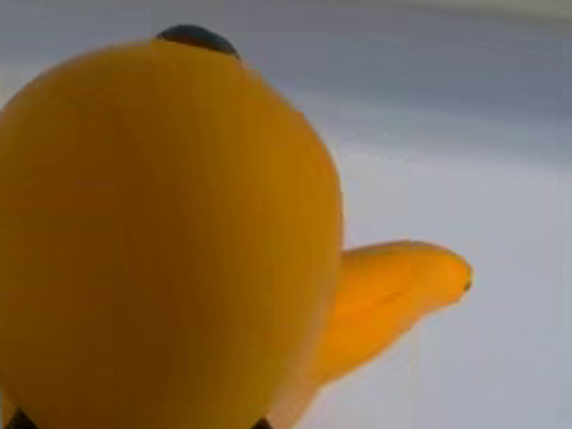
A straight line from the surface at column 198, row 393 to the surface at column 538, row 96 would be 0.210 m long.
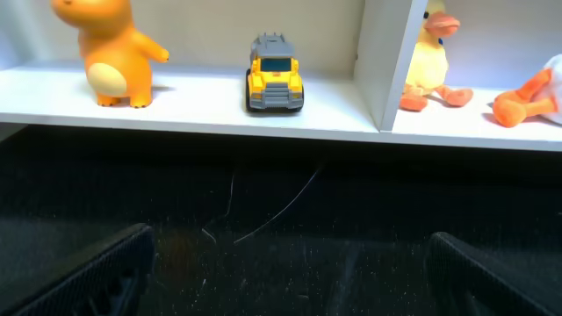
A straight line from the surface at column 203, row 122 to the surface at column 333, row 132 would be 0.136 m long.
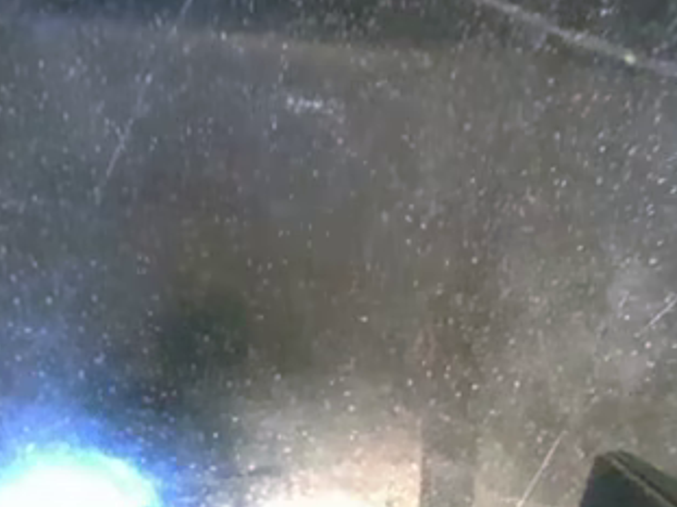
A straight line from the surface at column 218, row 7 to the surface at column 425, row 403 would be 0.153 m long.
